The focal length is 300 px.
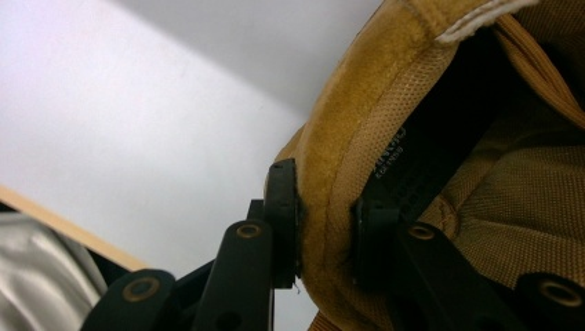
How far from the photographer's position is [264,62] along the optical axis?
210 millimetres

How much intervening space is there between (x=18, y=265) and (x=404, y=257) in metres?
0.381

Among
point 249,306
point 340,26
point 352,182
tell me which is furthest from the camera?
point 340,26

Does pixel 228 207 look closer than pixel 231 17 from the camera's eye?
No

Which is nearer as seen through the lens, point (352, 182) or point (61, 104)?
point (352, 182)

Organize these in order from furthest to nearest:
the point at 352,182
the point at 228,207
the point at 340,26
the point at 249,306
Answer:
the point at 228,207 → the point at 340,26 → the point at 352,182 → the point at 249,306

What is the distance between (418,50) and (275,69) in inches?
5.99

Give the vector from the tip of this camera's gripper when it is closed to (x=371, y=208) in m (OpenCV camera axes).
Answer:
(0.011, 0.004, -0.038)

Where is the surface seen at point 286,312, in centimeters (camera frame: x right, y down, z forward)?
(-0.5, 11.9, 24.1)

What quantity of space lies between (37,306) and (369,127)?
1.244 feet

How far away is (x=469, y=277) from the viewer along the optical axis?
0.056 m

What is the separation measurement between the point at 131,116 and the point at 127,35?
2.22 inches

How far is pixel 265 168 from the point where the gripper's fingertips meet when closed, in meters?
0.114

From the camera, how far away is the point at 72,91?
21.5 centimetres

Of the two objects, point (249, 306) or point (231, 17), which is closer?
point (249, 306)

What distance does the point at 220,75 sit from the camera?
212 mm

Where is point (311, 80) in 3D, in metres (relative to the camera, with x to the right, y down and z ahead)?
(0.013, -0.060, 0.212)

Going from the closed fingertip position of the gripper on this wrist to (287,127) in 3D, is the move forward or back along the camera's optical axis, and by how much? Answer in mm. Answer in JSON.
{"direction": "forward", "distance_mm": 105}

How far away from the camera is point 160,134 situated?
219mm

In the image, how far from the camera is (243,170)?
223 millimetres

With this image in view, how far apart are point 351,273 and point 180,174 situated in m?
0.174

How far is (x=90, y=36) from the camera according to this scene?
0.209 metres

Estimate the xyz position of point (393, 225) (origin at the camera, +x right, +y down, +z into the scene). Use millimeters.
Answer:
(26, 15, 76)

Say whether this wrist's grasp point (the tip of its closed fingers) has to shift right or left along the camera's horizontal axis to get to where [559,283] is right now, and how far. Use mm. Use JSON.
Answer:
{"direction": "right", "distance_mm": 42}

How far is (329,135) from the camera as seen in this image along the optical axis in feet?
0.251

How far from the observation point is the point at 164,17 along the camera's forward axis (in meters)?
0.206

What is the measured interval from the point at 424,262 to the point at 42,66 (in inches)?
10.67
